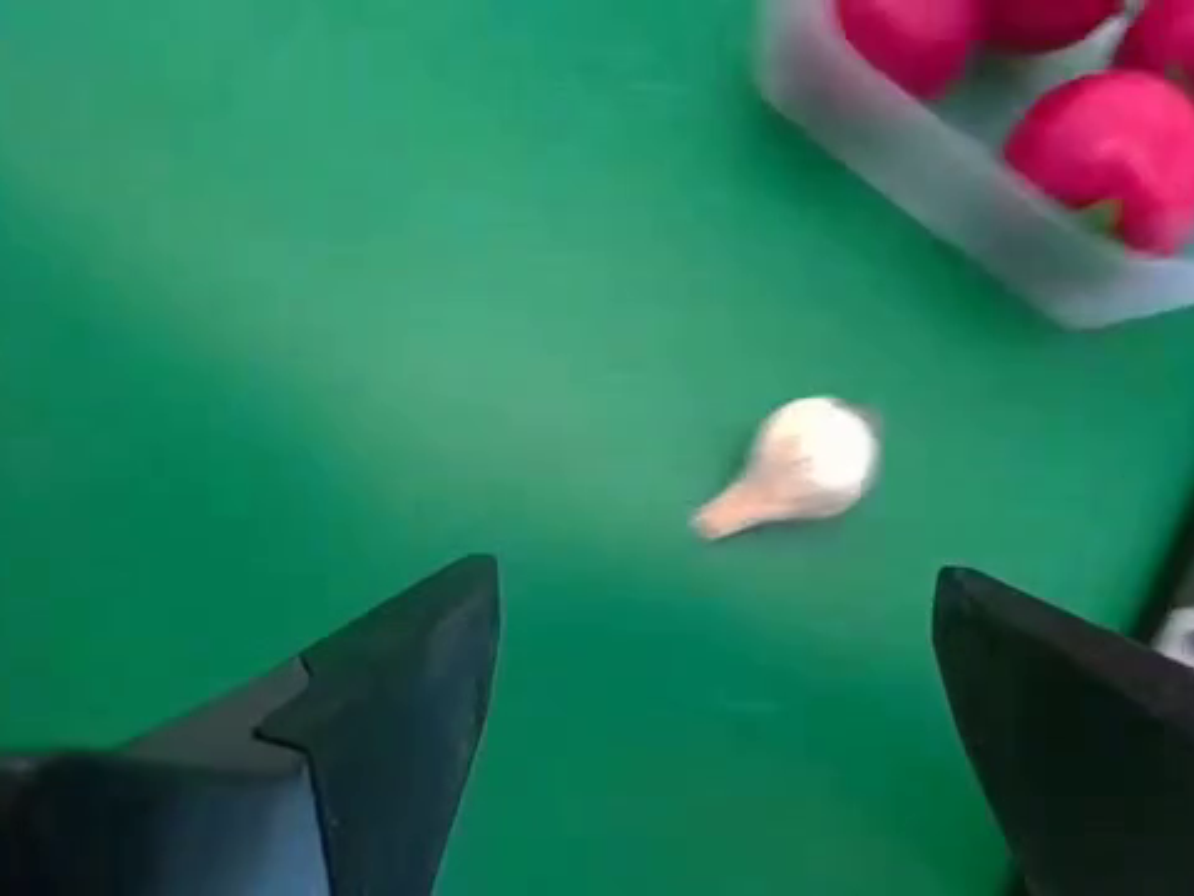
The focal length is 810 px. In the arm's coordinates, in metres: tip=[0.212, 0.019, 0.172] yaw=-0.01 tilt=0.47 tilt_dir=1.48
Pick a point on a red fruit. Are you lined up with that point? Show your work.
Red fruit: pixel (1113, 148)
Spot straight below the gripper: (657, 560)
Offset right in the image ≈ 0.143 m
Offset up in the image ≈ 0.131 m
Image right, in the arm's axes = (cos(yaw), sin(yaw)) = (cos(-0.01), sin(-0.01)) = (1.000, -0.010)
Image up, in the arm's axes = (-sin(yaw), cos(yaw)) = (0.010, 1.000)
Move = offset right × image right + offset up × image up = 0.143 × (1.000, -0.010) + 0.131 × (0.010, 1.000) = (0.144, 0.130) m
Target = tip + move = (0.212, 0.019) + (0.144, 0.130) = (0.356, 0.149) m
Distance to move = √(0.144² + 0.130²) = 0.194 m
Lined up (within 0.02 m)? 0.194 ≥ 0.02, so no
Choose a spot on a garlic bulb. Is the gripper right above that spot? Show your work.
Garlic bulb: pixel (804, 481)
Spot straight below the gripper: (657, 560)
Offset right in the image ≈ 0.047 m
Offset up in the image ≈ 0.026 m
Image right, in the arm's axes = (cos(yaw), sin(yaw)) = (cos(-0.01), sin(-0.01)) = (1.000, -0.010)
Image up, in the arm's axes = (-sin(yaw), cos(yaw)) = (0.010, 1.000)
Move = offset right × image right + offset up × image up = 0.047 × (1.000, -0.010) + 0.026 × (0.010, 1.000) = (0.047, 0.026) m
Target = tip + move = (0.212, 0.019) + (0.047, 0.026) = (0.259, 0.045) m
Distance to move = √(0.047² + 0.026²) = 0.054 m
Lined up (within 0.02 m)? 0.054 ≥ 0.02, so no
